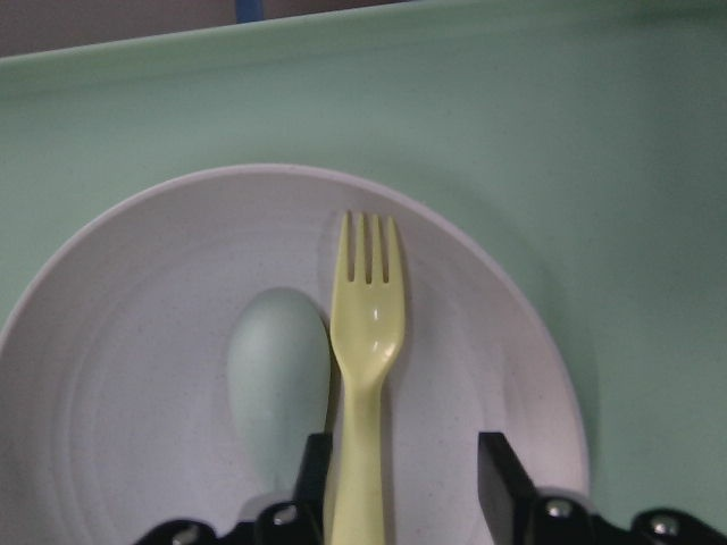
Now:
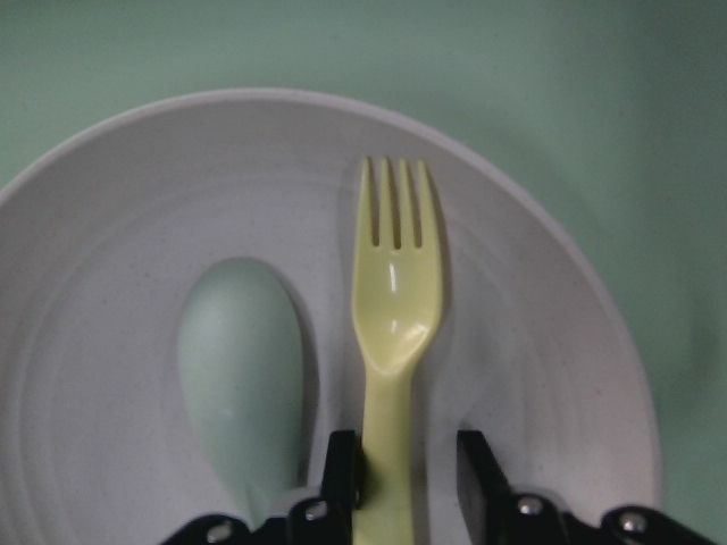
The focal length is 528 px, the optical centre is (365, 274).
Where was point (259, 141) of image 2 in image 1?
[265, 200]
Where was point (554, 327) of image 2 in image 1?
[504, 343]
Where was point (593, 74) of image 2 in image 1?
[530, 140]
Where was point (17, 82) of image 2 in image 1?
[67, 153]
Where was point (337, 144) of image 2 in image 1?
[327, 202]
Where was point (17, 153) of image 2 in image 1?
[67, 210]
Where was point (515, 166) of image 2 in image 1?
[470, 214]
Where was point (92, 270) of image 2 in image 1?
[130, 305]
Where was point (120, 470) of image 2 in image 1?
[152, 471]
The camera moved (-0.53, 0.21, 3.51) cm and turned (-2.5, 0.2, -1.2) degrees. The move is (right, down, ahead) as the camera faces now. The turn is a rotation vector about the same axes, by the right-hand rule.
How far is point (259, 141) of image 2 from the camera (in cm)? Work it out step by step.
In image 1: (265, 200)
Lens distortion: small
With the camera's turn undone = (265, 200) rotated by (2.5, -0.2, 1.2) degrees = (264, 174)
Shift in y = 174 - 141 = 33 px
Pixels from centre = 174 - 274 = -100 px
Depth = (focal length · move down - pixels from centre · move ahead) / shift = (528 · 0.21 - (-100) · 3.51) / 33 = (110.88 - (-351)) / 33 = 461.88 / 33 = 14.0 cm
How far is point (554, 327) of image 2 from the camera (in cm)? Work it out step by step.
In image 1: (504, 343)
Lens distortion: small
With the camera's turn undone = (504, 343) rotated by (2.5, -0.2, 1.2) degrees = (500, 322)
Shift in x = 500 - 554 = -54 px
Pixels from centre = 500 - 365 = 135 px
Depth = (focal length · move right - pixels from centre · move ahead) / shift = (528 · (-0.53) - 135 · 3.51) / (-54) = (-279.84 - 473.85) / (-54) = -753.69 / (-54) = 14.0 cm
